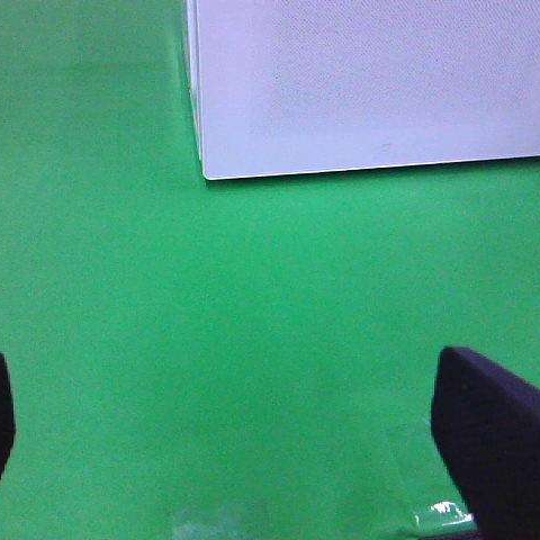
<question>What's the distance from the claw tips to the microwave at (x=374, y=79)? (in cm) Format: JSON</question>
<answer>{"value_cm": 41.6}</answer>
